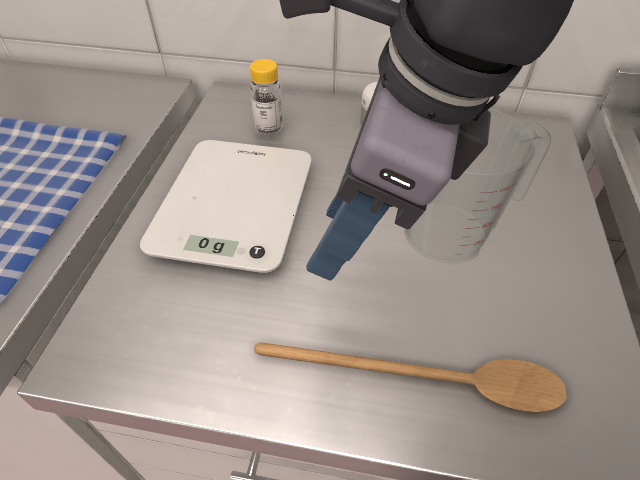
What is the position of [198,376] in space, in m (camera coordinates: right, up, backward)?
(-0.118, -0.133, -0.454)

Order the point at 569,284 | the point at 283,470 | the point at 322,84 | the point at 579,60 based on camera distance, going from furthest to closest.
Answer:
1. the point at 322,84
2. the point at 579,60
3. the point at 283,470
4. the point at 569,284

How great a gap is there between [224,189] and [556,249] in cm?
42.0

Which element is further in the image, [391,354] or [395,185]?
[391,354]

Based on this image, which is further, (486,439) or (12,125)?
(12,125)

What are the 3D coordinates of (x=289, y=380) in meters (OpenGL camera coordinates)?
(-0.030, -0.136, -0.452)

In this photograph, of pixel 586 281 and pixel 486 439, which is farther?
pixel 586 281

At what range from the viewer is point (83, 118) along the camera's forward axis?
0.74m

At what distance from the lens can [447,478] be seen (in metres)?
0.40

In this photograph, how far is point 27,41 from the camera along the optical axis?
2.736 feet

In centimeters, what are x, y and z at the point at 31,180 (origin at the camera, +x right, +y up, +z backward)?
(-39.3, 8.1, -63.6)

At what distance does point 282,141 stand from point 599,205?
0.61 metres

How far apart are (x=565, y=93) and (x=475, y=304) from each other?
0.43 meters

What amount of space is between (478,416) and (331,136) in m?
0.45

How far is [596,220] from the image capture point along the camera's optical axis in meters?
0.60

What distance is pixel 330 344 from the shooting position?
0.48 metres

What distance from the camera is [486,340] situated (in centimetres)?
48.3

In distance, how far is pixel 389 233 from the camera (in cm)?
58.2

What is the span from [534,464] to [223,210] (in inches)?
16.60

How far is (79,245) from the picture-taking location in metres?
0.57

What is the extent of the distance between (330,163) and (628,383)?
43.7cm

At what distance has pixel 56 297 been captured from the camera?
1.785 feet

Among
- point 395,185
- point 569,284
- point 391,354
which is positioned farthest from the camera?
point 569,284
